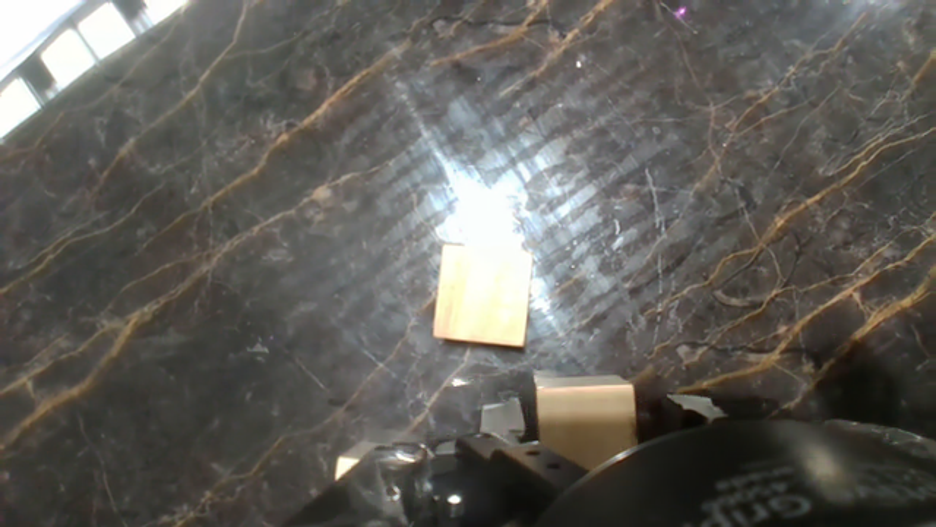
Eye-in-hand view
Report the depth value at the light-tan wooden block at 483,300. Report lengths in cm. 20.8 centimetres
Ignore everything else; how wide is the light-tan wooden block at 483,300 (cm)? 2.9 centimetres
